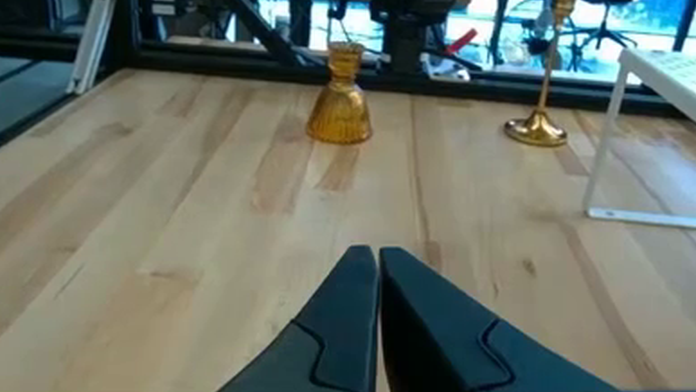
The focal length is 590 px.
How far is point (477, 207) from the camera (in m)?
0.480
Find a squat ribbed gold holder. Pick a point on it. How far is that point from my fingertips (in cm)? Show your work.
Where the fingertips would meet: pixel (390, 281), depth: about 10.9 cm
Squat ribbed gold holder: pixel (339, 121), depth: about 58.3 cm
Forward = object depth - fingertip depth = 58.3 - 10.9 = 47.4 cm
Right of the fingertips: about -0.5 cm
Down from the fingertips: about -7.8 cm
Distance = sqrt(forward^2 + right^2 + down^2) = sqrt(47.4^2 + (-0.5)^2 + (-7.8)^2) = 48.0 cm
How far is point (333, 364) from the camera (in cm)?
6.5
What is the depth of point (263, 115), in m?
0.638
